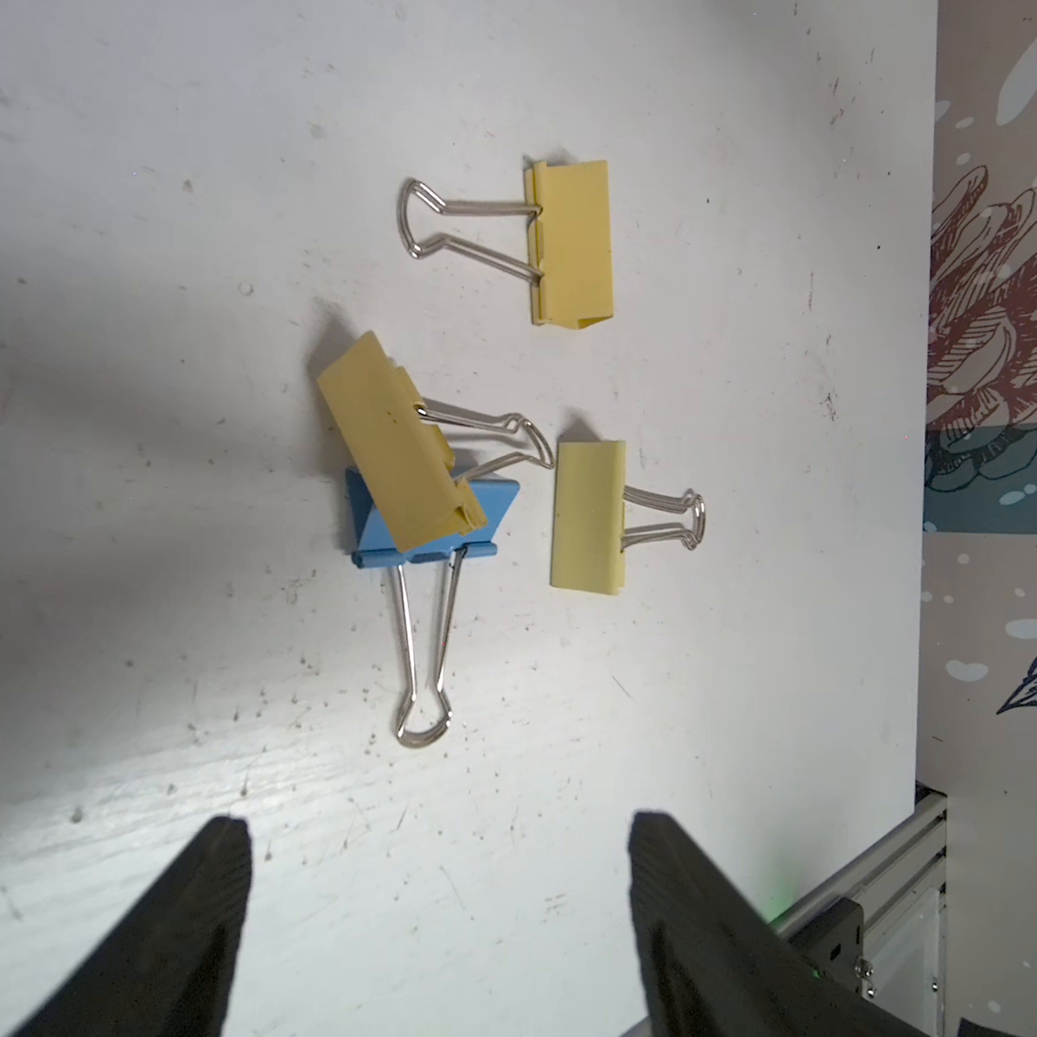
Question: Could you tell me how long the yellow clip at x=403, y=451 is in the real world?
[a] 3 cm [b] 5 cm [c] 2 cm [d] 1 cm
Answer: b

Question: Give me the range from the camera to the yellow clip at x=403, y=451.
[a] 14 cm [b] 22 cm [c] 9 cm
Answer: a

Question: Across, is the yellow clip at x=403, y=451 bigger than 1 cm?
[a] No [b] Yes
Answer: b

